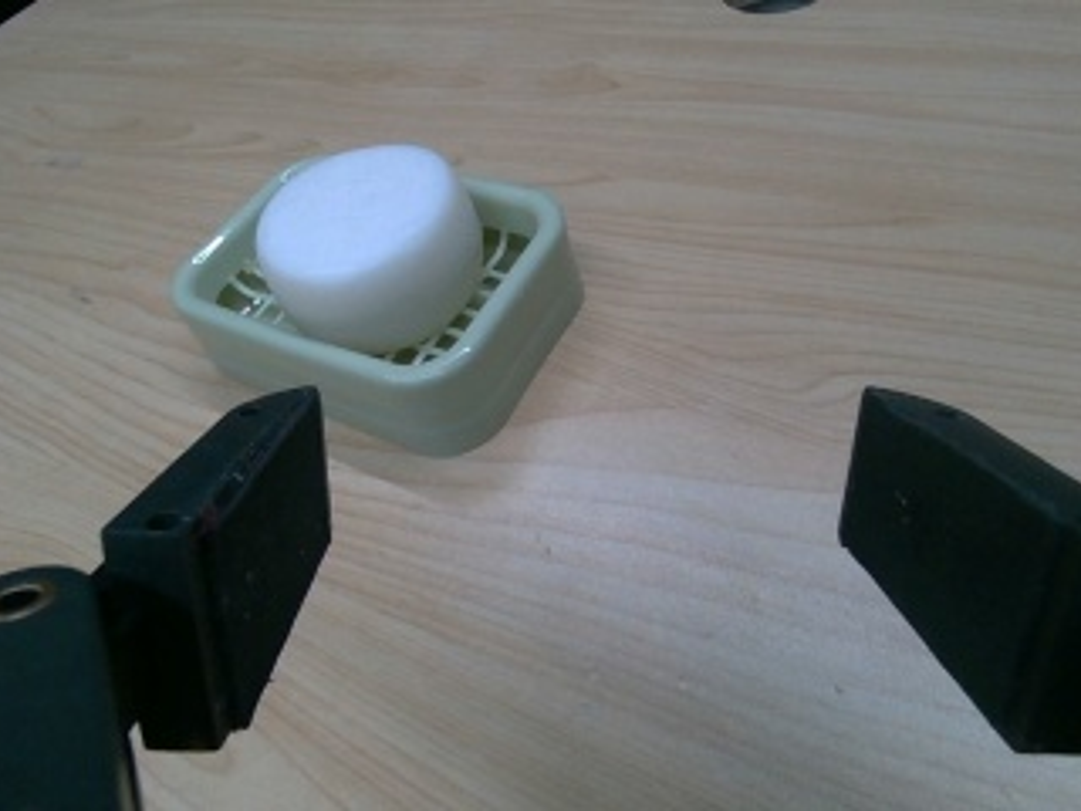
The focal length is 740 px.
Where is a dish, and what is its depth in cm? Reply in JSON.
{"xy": [488, 383], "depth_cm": 20.7}
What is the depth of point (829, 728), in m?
0.15
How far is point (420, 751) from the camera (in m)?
0.17
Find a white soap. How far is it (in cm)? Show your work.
Position in the image: (369, 241)
Endpoints: (258, 250), (481, 250)
Span in the image = 481 - 258 = 223 px
True span ≈ 6.5 cm
Distance = focal length * true span / span in the image = 740 * 6.5 / 223 = 21.6 cm
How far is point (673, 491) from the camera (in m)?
0.20
